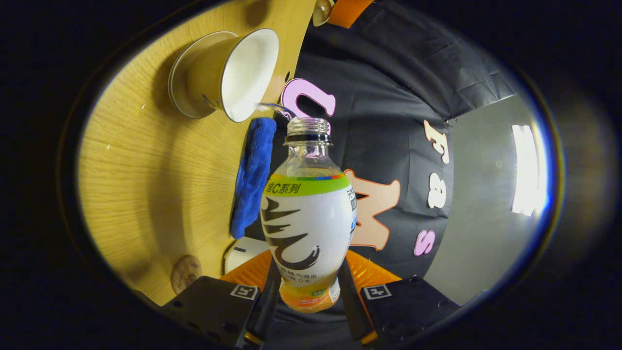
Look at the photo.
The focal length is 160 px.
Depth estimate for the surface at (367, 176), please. ~0.679 metres.
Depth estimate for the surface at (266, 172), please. ~0.353 metres.
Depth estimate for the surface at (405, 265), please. ~0.673 metres.
